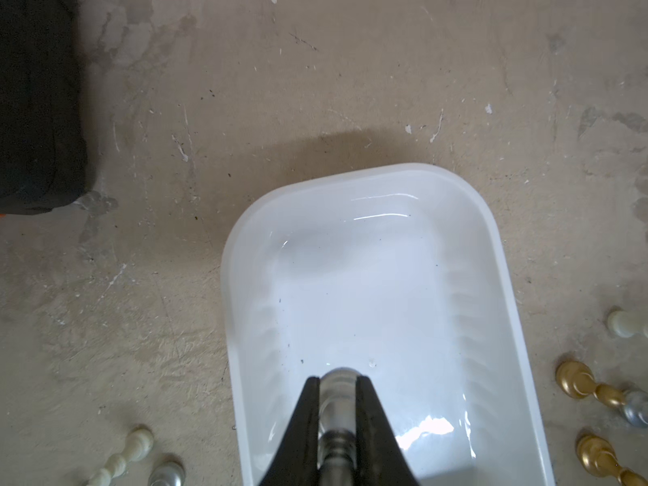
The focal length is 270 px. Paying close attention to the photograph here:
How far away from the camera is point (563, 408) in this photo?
0.202m

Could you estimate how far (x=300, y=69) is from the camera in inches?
9.43

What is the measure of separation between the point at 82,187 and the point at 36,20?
0.113m

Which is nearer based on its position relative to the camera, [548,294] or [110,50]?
[548,294]

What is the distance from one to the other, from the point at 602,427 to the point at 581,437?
0.019 metres

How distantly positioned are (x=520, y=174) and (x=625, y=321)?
0.429ft

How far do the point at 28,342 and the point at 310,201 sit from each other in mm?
255

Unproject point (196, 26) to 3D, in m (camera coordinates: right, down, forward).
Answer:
(-0.114, -0.183, 0.250)

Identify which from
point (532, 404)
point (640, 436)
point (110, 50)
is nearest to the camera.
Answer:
point (532, 404)

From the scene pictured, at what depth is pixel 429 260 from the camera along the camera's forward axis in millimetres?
214

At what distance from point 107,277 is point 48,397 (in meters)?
0.096

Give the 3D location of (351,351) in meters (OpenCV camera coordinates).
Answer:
(0.022, 0.079, 0.213)

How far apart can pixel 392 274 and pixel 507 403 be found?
4.10 inches

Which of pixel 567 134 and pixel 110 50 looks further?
pixel 110 50

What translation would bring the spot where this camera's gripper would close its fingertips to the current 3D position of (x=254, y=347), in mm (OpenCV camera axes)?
(-49, 13, 81)

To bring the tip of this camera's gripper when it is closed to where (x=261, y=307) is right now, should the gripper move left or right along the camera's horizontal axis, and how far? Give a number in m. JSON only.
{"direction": "left", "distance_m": 0.049}

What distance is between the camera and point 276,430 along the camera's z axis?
0.617 feet

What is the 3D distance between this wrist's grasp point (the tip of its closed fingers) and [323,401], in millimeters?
7

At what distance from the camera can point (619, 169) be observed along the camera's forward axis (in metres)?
0.214

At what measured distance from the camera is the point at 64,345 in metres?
0.232

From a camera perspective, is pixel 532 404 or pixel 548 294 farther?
pixel 548 294

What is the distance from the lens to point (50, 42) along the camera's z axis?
217mm

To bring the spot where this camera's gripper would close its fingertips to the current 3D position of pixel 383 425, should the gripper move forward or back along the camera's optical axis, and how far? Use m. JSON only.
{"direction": "back", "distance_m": 0.024}

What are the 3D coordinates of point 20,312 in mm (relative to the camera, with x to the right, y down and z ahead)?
(-245, 53, 237)

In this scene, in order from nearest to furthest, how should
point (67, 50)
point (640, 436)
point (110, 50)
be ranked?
point (640, 436) → point (67, 50) → point (110, 50)

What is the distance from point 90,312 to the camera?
0.765 feet

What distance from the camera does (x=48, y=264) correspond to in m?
0.239
